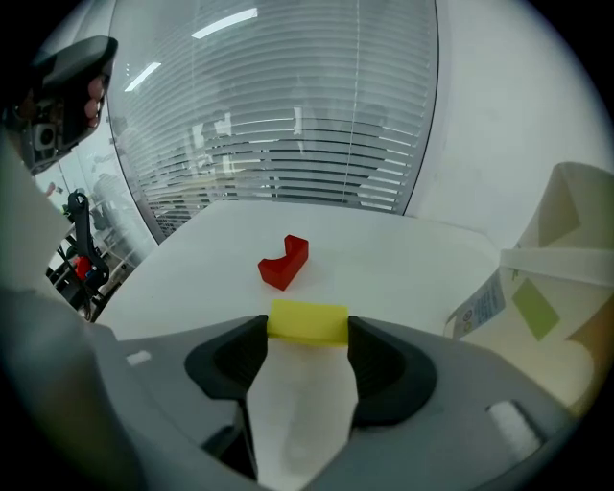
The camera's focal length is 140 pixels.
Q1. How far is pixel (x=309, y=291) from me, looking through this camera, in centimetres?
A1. It's about 16.0 cm away.

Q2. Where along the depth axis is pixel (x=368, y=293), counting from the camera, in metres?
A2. 0.156 m.

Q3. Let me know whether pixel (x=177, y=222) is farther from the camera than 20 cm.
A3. Yes.

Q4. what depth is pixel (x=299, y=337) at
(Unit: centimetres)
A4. About 8.7 cm.

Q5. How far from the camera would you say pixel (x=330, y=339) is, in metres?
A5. Estimated at 0.087 m.

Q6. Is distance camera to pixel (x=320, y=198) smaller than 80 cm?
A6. Yes.

